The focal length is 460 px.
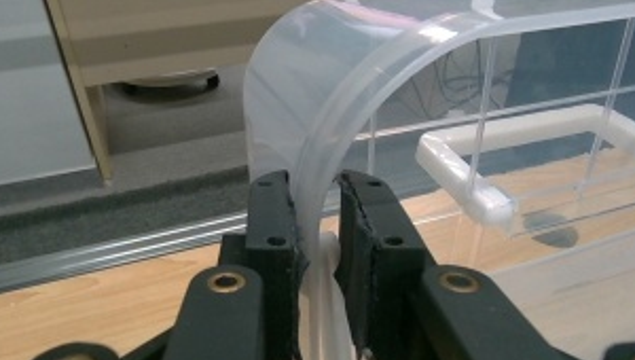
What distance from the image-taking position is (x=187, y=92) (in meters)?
1.855

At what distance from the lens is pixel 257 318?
0.207 ft

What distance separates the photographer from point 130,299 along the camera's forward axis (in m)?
0.367

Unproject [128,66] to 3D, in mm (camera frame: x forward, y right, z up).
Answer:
(1235, -529, 317)

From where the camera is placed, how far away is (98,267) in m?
1.128

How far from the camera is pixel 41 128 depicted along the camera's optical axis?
1198mm

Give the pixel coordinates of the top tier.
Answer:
(318, 98)

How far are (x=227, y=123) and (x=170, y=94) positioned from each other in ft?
1.094

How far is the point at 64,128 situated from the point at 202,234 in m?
0.490

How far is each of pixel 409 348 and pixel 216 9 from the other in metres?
1.311

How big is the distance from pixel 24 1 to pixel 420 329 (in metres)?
1.250

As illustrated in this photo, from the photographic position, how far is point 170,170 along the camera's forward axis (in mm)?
1471

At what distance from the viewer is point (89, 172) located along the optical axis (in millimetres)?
1343

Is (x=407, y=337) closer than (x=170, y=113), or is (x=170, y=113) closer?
(x=407, y=337)

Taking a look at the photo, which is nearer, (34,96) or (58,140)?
(34,96)

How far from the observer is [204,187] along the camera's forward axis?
141.8 centimetres

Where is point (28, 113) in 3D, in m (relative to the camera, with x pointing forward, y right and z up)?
(1.160, -0.778, 0.180)

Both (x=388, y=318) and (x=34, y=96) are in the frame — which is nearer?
(x=388, y=318)
